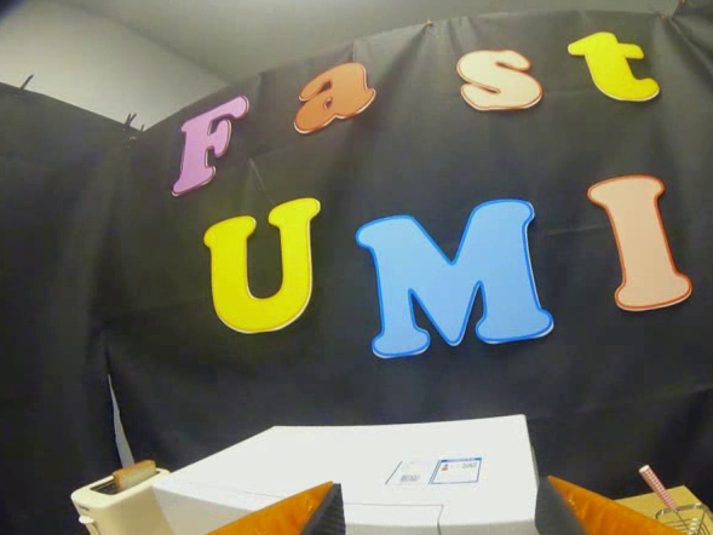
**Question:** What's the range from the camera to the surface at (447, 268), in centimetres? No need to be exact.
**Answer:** 70 cm

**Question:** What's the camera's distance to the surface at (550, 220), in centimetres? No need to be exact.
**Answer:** 64 cm

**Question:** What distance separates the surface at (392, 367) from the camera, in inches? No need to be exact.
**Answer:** 28 in

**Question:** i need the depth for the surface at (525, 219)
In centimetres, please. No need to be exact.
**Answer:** 66 cm

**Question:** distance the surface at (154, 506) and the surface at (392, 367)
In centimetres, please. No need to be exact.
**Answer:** 54 cm

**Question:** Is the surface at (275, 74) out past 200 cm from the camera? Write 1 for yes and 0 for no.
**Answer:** 0

